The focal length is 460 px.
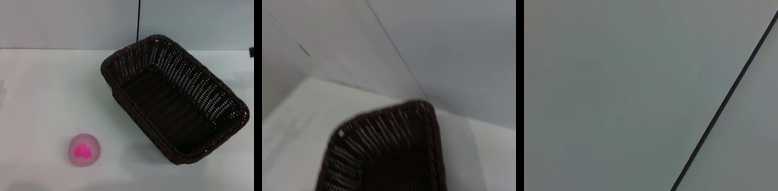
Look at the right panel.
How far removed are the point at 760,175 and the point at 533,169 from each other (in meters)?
0.188

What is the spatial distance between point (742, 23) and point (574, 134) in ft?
0.575

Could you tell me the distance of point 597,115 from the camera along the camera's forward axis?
37.9 centimetres

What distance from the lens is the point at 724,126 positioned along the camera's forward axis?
40.1cm

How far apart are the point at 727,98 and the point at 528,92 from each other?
0.553 feet

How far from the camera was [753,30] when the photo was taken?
1.376ft

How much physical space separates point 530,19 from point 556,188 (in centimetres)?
13.8

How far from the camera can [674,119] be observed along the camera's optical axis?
0.392m

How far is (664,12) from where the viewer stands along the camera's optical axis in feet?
1.311

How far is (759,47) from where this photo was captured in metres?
0.421

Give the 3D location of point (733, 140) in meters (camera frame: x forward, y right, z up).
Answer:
(0.400, 0.070, -0.039)

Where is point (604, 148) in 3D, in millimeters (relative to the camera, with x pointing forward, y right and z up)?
(376, -38, -43)

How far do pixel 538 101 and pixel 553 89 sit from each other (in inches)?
0.61

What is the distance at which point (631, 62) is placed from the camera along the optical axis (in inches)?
15.32

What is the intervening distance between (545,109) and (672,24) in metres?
0.129

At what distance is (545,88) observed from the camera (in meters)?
0.372

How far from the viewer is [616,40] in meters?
0.387

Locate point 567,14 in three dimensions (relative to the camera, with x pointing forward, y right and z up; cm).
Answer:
(37.9, -6.8, 6.7)
